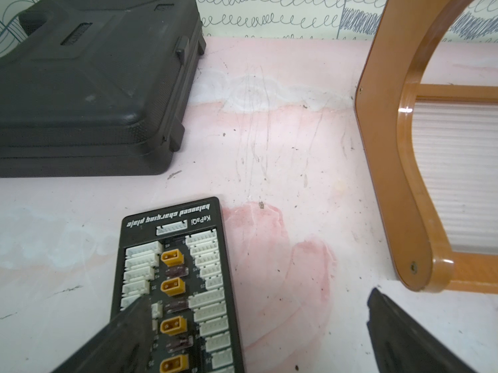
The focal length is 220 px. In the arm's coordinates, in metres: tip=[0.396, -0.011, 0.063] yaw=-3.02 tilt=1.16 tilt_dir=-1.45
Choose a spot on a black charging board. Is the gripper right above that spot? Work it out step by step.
Black charging board: pixel (174, 226)
Going straight down, the gripper lands at: (263, 328)
Offset right in the picture ≈ -0.059 m
Offset up in the picture ≈ 0.053 m
Picture right, in the arm's axes = (cos(yaw), sin(yaw)) = (cos(-3.02), sin(-3.02)) = (-0.993, -0.121)
Picture up, in the arm's axes = (-sin(yaw), cos(yaw)) = (0.121, -0.993)
Move = offset right * picture right + offset up * picture up = -0.059 * (-0.993, -0.121) + 0.053 * (0.121, -0.993) = (0.065, -0.045) m
Goal = tip + move = (0.396, -0.011) + (0.065, -0.045) = (0.461, -0.056) m
Length of the move = sqrt(0.065^2 + (-0.045)^2) = 0.079 m
Lined up (within 0.02 m)? 0.079 >= 0.02, so no
